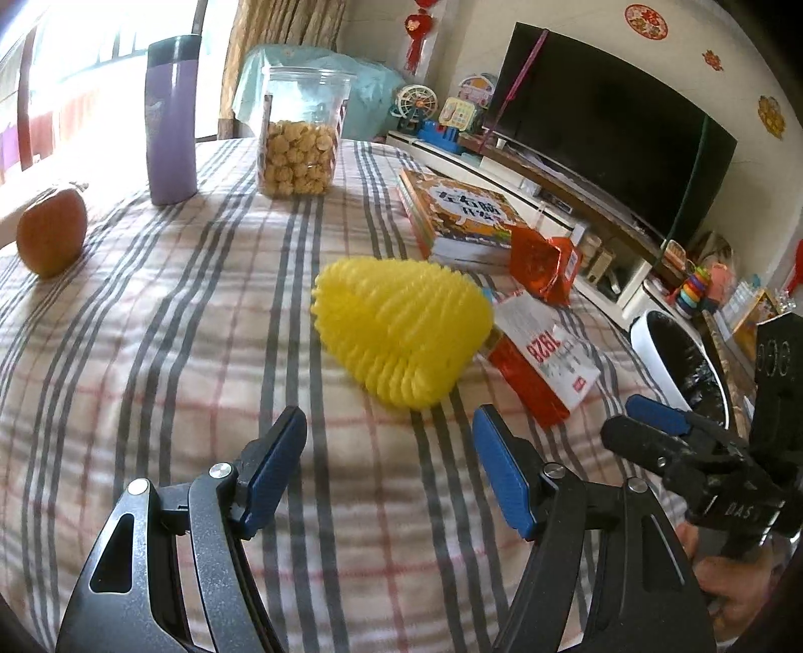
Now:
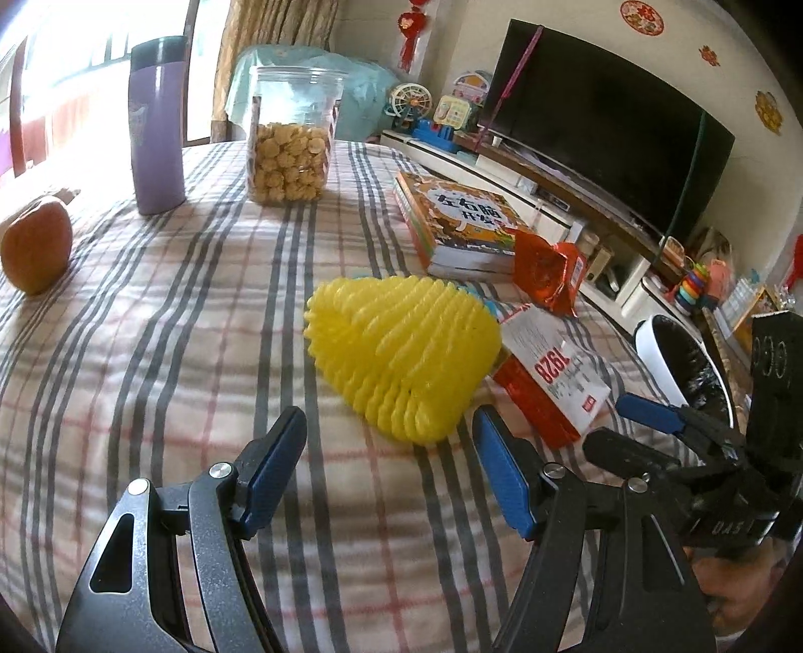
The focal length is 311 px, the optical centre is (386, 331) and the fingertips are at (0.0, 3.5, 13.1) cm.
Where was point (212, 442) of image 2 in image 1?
[221, 406]
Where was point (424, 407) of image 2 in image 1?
[419, 372]
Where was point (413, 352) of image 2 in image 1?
[410, 319]
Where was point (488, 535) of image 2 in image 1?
[480, 505]
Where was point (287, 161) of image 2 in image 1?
[297, 157]
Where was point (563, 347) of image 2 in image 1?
[555, 331]
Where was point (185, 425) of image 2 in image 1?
[196, 392]
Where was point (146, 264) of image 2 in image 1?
[160, 249]
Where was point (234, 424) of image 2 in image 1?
[242, 391]
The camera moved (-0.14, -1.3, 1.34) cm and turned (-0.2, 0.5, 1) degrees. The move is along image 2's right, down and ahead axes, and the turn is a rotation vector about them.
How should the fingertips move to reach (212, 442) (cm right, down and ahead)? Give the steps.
In image 1: (221, 406)
Lens distortion: too large to triangulate
Estimated depth ≈ 12.0 cm
Right of the camera ≈ -8.0 cm
Down from the camera ≈ 5.1 cm
From the fingertips = (right, down, depth) − fingertips = (-8.0, 5.1, 12.0) − (0.0, 3.5, 13.1) = (-8.0, 1.6, -1.1) cm
Between the fingers? no
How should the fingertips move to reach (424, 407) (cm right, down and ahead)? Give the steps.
In image 1: (419, 372)
Lens distortion: small
Corrected for the turn = (419, 372) rotated by (0.2, -0.5, -1) degrees = (417, 370)
Disparity in y = 370 − 407 = -37 px
Pixels from centre = 370 − 331 = 39 px
Depth = (focal length × move down − pixels from centre × move ahead) / disparity = (311 × (-1.3) − 39 × 1.34) / (-37) = (-404.3 − 52.26) / (-37) = -456.56 / (-37) = 12.3 cm
Right of the camera = (x − centre x) × depth / focal length = (424 − 386) × 12.3 / 311 = 1.5 cm
Down from the camera = (y − centre y) × depth / focal length = (407 − 331) × 12.3 / 311 = 3.0 cm
From the fingertips = (right, down, depth) − fingertips = (1.5, 3.0, 12.3) − (0.0, 3.5, 13.1) = (1.5, -0.5, -0.8) cm
Between the fingers? yes
